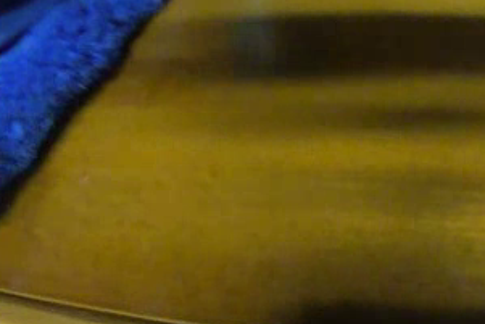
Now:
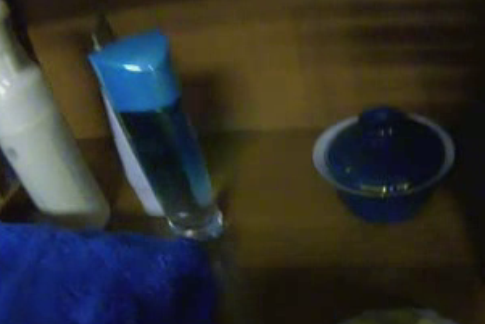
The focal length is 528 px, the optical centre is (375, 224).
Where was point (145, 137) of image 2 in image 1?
out of view
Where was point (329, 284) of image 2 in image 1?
out of view
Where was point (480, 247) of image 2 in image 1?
out of view
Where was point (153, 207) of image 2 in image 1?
out of view
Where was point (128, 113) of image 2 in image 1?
out of view
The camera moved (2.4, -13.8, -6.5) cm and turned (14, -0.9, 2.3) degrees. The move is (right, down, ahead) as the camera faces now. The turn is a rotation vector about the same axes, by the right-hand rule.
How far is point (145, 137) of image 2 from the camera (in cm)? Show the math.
In image 1: out of view, so can't triangulate
Depth by eye ~ 24.2 cm
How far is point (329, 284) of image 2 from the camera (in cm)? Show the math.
In image 1: out of view, so can't triangulate
Depth by eye ~ 27.4 cm
